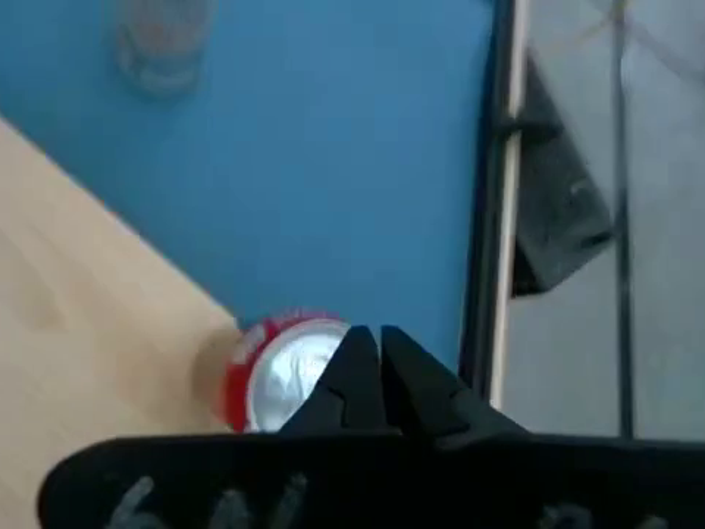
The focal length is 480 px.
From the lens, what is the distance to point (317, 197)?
1.179 ft

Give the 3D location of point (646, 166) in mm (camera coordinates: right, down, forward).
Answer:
(1165, -387, 1923)

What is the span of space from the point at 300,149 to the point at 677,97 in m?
2.35

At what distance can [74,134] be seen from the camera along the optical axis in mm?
295

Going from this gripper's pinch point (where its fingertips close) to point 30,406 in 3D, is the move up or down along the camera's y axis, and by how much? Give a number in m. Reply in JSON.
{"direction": "down", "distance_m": 0.051}

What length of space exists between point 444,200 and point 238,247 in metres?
0.18

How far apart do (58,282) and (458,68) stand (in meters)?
0.37

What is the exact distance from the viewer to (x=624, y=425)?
1591 mm

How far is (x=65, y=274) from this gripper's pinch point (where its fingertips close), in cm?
20.9

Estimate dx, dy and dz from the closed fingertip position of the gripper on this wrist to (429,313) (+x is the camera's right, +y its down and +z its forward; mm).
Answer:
(54, 20, 272)

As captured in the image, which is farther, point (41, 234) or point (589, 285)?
point (589, 285)

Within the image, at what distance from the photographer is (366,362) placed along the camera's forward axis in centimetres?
8.4

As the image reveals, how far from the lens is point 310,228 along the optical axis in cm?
35.2

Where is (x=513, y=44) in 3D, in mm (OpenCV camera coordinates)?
(151, -208, 455)

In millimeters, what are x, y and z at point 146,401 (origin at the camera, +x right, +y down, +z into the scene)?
(-111, 74, 250)

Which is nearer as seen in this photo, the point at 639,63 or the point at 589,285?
the point at 589,285

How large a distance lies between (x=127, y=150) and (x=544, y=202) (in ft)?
2.30

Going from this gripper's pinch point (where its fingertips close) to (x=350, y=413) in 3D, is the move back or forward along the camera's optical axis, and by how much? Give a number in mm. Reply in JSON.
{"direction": "back", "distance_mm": 44}

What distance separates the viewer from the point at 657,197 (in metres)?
1.91

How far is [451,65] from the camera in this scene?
1.436 ft

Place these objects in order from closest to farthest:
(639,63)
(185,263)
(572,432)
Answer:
1. (185,263)
2. (572,432)
3. (639,63)

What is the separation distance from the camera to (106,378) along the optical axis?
0.801ft

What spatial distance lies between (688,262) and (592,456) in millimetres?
2279

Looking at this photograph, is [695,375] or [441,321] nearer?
[441,321]

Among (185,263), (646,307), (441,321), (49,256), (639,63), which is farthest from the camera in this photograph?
(639,63)

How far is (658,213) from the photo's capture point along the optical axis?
1.90 m

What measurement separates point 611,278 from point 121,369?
179.0 cm
